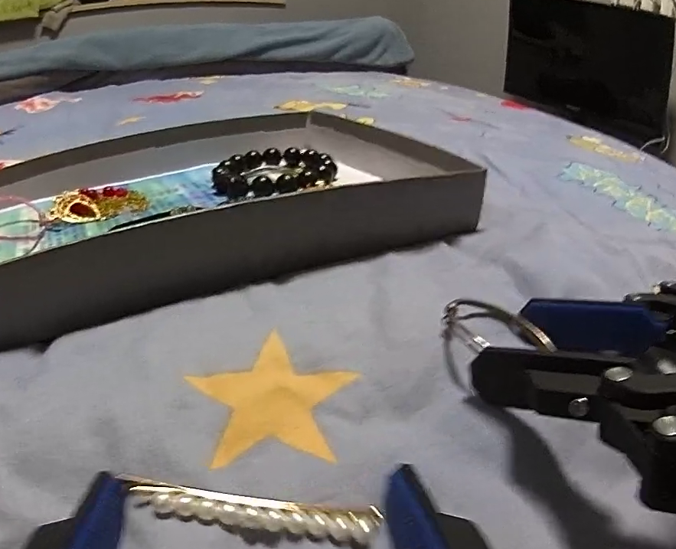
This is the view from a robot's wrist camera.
closest to cam between the point at x=176, y=160 and the gold-backed pearl hair clip at pixel x=261, y=518?
[a] the gold-backed pearl hair clip at pixel x=261, y=518
[b] the point at x=176, y=160
a

Does the camera see the point at x=93, y=172 at a greater distance than the point at x=6, y=4?
[a] No
[b] Yes
a

Check if the point at x=161, y=126 is closer to camera than the point at x=228, y=409.
[a] No
[b] Yes
a

how far away is the point at x=256, y=256 from the camera in this shot
[a] 88.4 cm
[b] 18.6 cm
[c] 40.5 cm
b

Estimate depth: the point at x=14, y=429.
[a] 10.5 cm
[b] 5.3 cm
a

Between the point at x=161, y=126 and the gold-backed pearl hair clip at pixel x=261, y=518, how far is it?
[a] 80.9 cm
[b] 52.3 cm
[c] 21.8 cm
[d] 33.8 cm
b

Distance of the point at x=93, y=172 relative to the point at x=176, y=160?
[a] 11.6 cm
[b] 1.8 cm
[c] 3.3 cm
[d] 6.2 cm
d

